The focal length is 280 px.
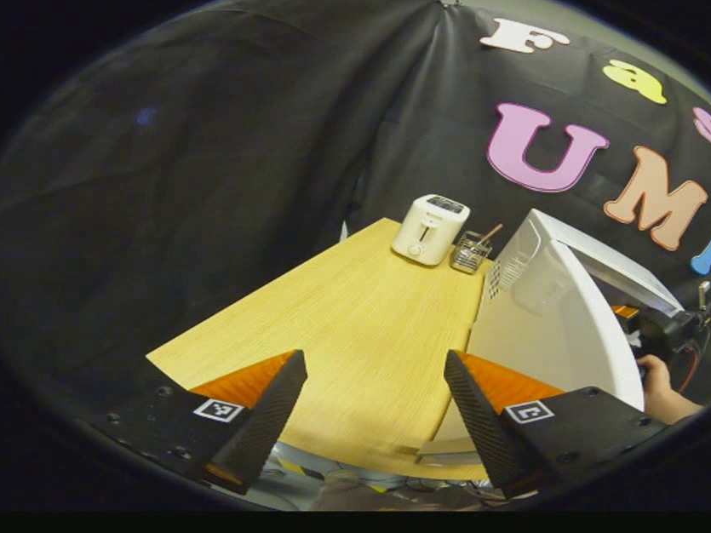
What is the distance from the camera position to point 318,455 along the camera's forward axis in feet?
0.703

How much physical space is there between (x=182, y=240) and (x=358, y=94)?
0.564 metres

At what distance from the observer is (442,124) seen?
0.643 metres

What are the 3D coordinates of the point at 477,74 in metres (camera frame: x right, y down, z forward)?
(0.326, -0.611, 0.521)

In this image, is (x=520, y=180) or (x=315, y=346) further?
(x=520, y=180)

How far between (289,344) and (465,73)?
33.59 inches

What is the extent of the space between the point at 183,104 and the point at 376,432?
569 millimetres

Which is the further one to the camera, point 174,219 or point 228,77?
point 174,219

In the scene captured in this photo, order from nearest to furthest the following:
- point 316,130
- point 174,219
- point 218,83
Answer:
point 218,83, point 174,219, point 316,130

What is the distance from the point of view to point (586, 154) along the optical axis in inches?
18.21

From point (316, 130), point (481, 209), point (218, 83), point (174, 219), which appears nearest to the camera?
point (218, 83)

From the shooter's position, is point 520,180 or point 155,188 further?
point 520,180

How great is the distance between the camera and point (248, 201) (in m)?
0.519

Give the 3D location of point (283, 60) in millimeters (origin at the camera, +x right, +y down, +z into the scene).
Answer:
(-145, -423, 349)

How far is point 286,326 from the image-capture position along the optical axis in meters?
0.370

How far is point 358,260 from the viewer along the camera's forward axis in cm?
58.2

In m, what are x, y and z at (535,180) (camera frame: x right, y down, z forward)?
(0.481, -0.261, 0.583)

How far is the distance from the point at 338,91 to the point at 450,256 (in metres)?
0.554

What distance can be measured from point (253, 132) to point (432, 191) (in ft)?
1.761

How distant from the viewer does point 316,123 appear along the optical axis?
51.3 cm

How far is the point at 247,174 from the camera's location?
0.475 m

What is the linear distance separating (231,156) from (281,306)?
31.3 centimetres

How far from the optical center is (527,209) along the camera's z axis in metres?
0.634
